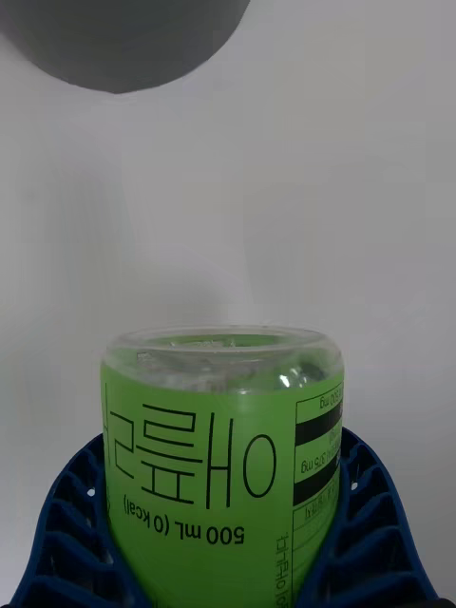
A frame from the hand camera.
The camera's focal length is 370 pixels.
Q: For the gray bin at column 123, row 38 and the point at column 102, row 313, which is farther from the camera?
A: point at column 102, row 313
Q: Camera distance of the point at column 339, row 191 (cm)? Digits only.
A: 20.3
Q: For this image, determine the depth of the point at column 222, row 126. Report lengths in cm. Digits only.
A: 20.9
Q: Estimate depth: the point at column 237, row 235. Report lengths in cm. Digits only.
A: 20.5
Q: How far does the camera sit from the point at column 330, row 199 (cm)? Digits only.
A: 20.3
